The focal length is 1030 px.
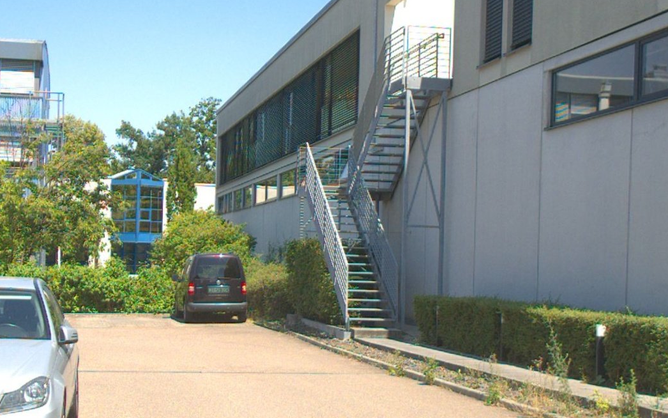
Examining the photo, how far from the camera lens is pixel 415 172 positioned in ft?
81.1

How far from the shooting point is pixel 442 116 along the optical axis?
2303 centimetres

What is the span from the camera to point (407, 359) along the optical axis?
17.2 m

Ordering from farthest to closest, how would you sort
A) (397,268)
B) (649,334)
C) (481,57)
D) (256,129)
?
(256,129)
(397,268)
(481,57)
(649,334)

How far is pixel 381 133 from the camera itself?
90.1ft

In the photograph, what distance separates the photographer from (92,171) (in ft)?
118

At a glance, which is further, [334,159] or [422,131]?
[334,159]

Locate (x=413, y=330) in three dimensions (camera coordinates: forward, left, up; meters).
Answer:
(22.38, -1.70, -2.49)

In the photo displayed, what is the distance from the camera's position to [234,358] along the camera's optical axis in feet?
60.2

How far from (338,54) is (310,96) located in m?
3.80

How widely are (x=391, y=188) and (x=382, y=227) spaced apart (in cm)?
134

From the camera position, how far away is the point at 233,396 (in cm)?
1274

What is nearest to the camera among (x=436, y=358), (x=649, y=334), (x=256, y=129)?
(x=649, y=334)

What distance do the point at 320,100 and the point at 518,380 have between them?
22.6 metres

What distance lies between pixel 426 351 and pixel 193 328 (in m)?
10.1

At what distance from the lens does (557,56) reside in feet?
58.7

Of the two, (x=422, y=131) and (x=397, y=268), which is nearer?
(x=422, y=131)

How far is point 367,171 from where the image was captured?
2857 centimetres

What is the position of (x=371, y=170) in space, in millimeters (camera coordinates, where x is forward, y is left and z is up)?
(25495, -906, 887)

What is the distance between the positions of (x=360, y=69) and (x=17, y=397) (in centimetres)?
2331

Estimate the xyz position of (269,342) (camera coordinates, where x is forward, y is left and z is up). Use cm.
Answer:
(2220, 140, -276)

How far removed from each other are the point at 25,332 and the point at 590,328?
323 inches
